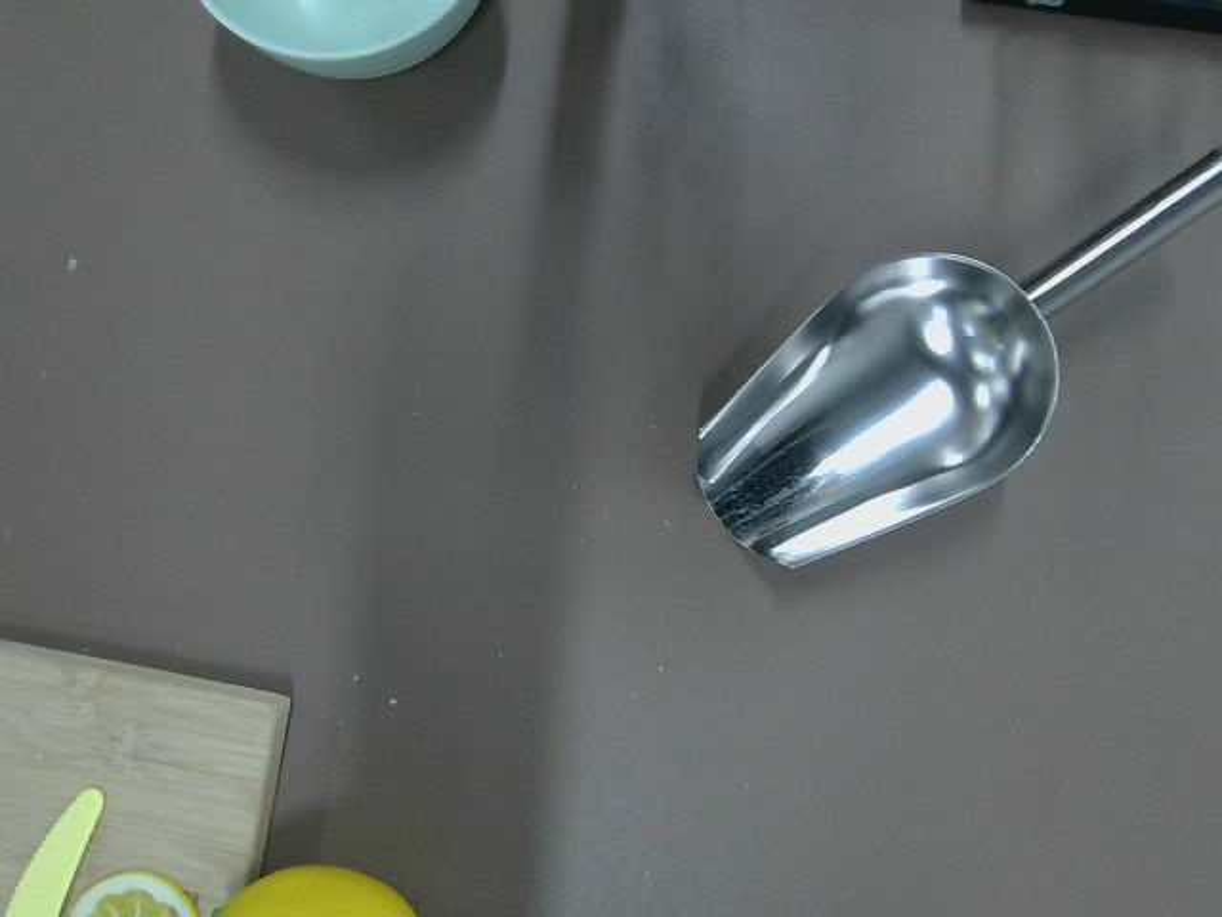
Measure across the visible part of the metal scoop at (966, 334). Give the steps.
Real size ≈ 8.7 cm
Endpoints: (934, 255), (1019, 460)
Apparent size = sqrt((1019 - 934)^2 + (460 - 255)^2) = 222 px
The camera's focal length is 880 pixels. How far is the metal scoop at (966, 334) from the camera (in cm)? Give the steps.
Distance from the camera = focal length * real size / apparent size = 880 * 8.7 / 222 = 34.5 cm
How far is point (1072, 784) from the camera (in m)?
0.372
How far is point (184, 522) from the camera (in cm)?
39.2
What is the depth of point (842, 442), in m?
0.360
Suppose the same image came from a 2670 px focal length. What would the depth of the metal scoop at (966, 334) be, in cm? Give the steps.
Distance from the camera = focal length * real size / apparent size = 2670 * 8.7 / 222 = 104.6 cm
